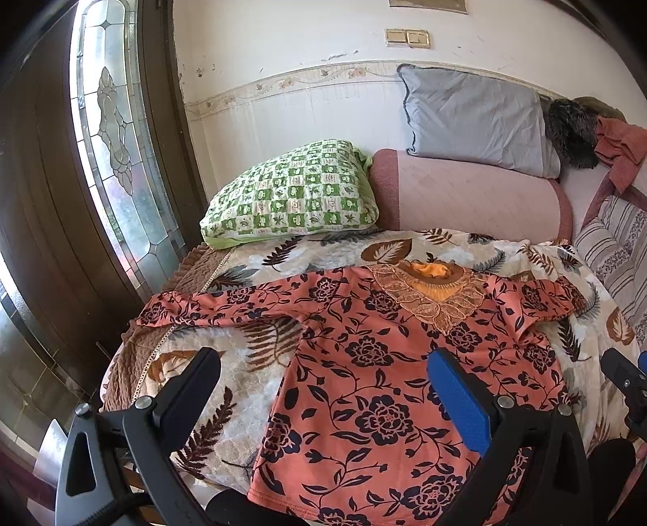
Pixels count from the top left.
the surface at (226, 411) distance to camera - 32 cm.
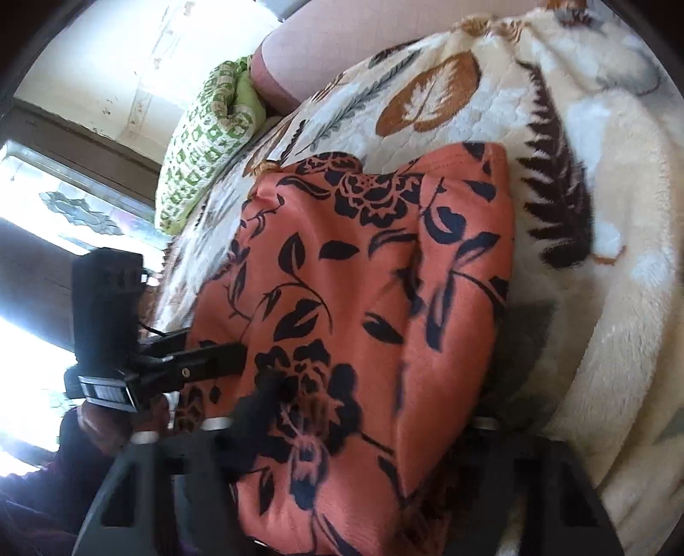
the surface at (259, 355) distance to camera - 13 cm.
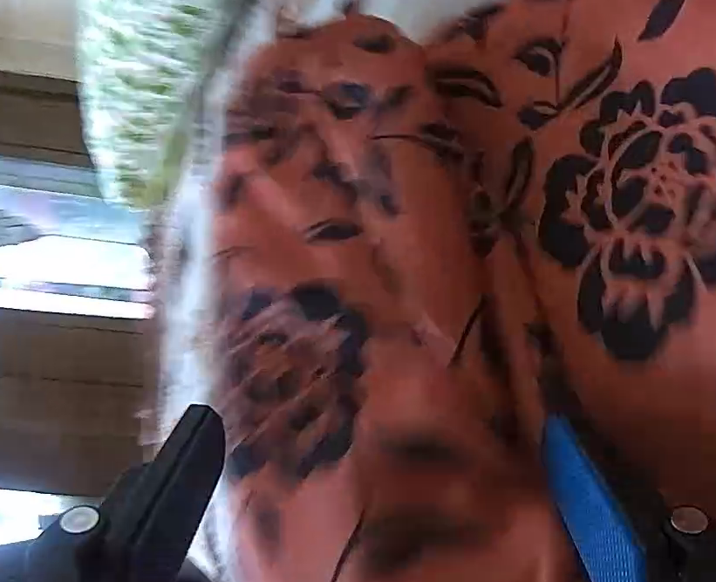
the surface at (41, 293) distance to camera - 108 cm.
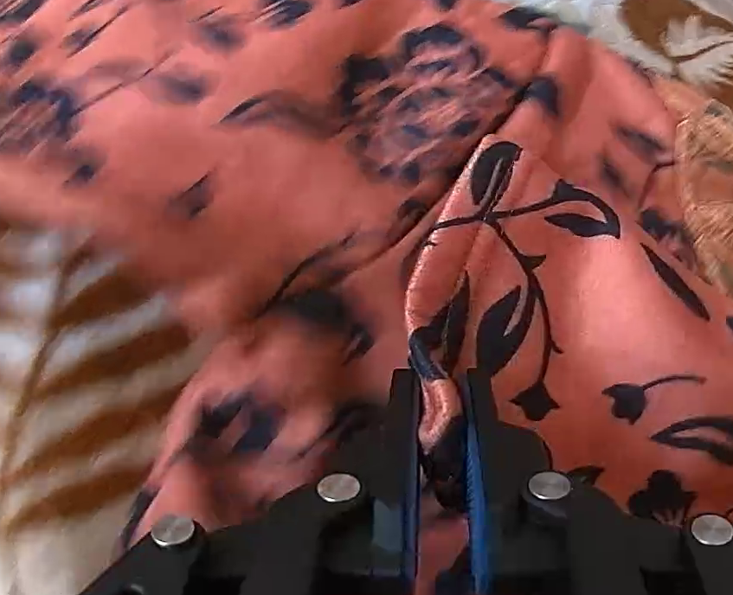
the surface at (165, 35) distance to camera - 16 cm.
